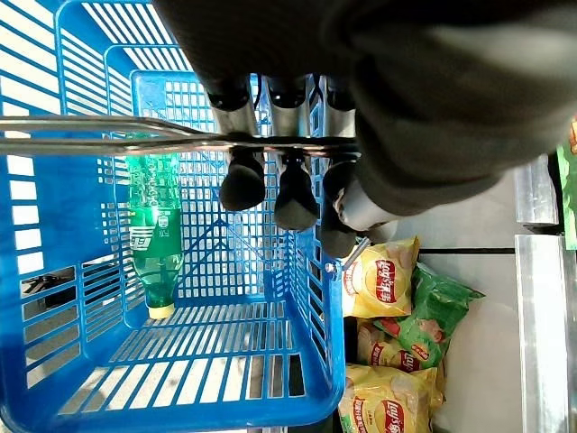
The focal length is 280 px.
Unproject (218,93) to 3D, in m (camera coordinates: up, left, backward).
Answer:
(0.049, 0.027, -0.100)

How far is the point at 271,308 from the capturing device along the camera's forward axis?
1.424 feet

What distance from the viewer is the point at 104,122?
0.10 m

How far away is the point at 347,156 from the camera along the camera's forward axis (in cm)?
12.6

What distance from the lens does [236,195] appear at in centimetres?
11.9

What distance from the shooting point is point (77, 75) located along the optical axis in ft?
0.96

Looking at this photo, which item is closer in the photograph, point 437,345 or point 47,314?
point 47,314

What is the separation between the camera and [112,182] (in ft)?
1.09

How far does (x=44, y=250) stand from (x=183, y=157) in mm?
203

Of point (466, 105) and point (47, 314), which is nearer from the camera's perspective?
point (466, 105)

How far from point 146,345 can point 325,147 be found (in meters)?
0.33

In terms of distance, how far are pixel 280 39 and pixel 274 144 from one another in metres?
0.06

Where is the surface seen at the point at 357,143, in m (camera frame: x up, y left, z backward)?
(0.023, -0.016, -0.074)

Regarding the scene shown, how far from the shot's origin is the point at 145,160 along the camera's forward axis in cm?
31.1

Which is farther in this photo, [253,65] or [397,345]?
[397,345]

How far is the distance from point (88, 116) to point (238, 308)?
14.58 inches

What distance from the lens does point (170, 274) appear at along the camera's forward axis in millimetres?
346
